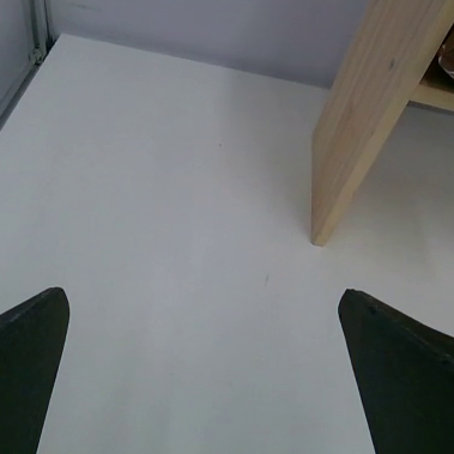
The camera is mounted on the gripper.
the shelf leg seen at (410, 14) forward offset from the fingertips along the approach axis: 301 mm
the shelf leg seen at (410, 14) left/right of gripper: Right
